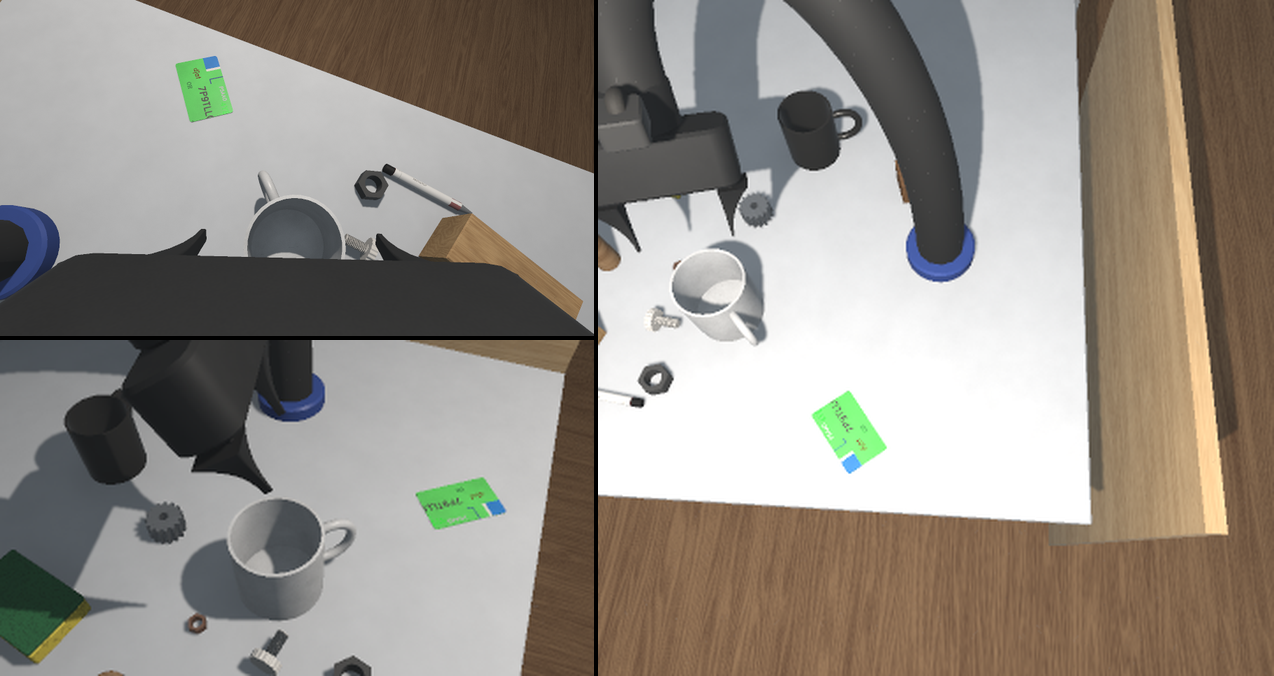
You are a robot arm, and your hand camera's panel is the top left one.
I want to know how far the mug at x=292, y=228 is from the camera. I need it in m. Tell me briefly.
Answer:
Estimated at 0.312 meters.
Estimate depth: the nut at x=377, y=181. I need it in m. Tell me briefly.
Answer:
It's about 0.335 meters away.
Please give distance of the marker at x=424, y=189 from the mug at x=292, y=228. I need it in m. Tell me briefly.
Answer:
Around 0.168 meters, point to point.
